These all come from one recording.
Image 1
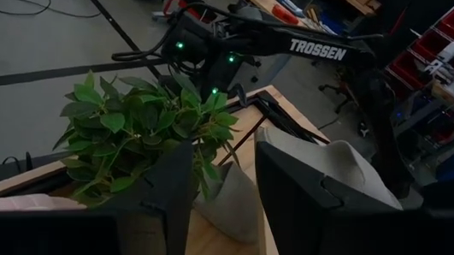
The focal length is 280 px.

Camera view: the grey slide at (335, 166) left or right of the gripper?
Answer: Right!
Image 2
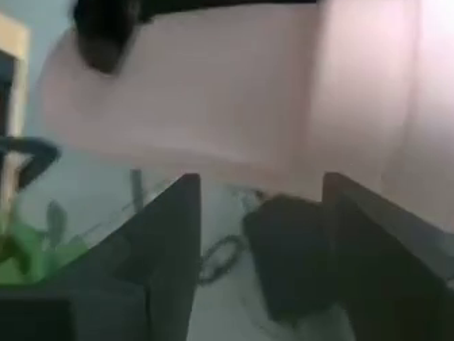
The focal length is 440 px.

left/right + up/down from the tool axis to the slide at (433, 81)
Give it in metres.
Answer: Move the gripper 0.042 m right and 0.024 m up.
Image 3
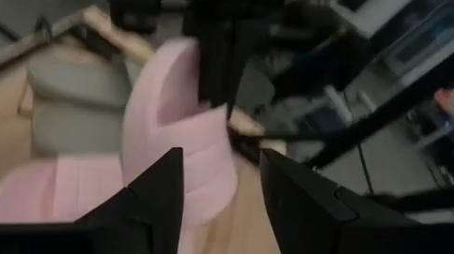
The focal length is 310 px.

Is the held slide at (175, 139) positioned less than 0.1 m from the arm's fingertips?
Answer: yes
